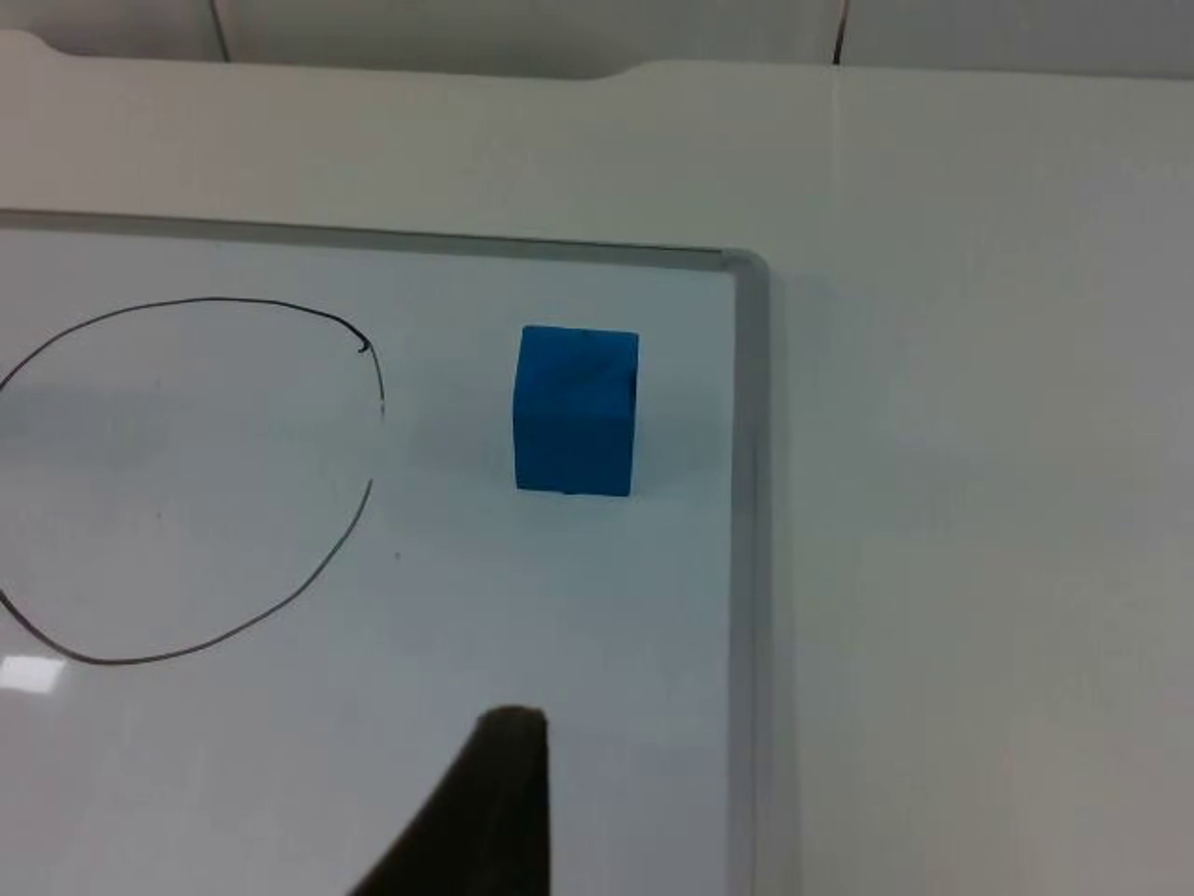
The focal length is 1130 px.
Prompt: Tell me how long the blue cube is, end to end. Roughly is fine.
Response: 7 cm

Prompt: Would the blue cube go between two walls 3 cm apart? Reply YES or NO.
Response: NO

Prompt: What's the camera depth reading for the blue cube? Roughly is fine.
Response: 46 cm

